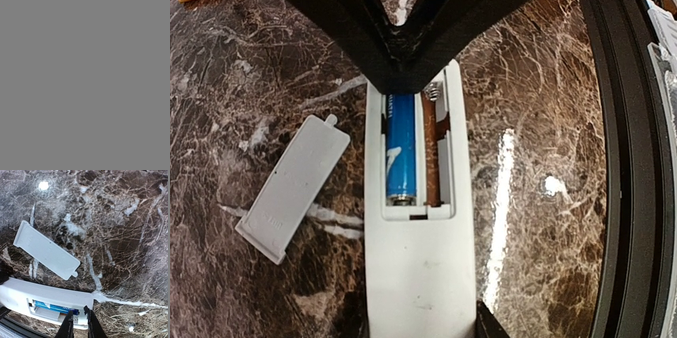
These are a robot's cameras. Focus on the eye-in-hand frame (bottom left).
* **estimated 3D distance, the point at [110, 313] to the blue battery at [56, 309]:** 5.8 cm
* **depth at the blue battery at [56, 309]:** 9.8 cm
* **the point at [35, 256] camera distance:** 10.3 cm
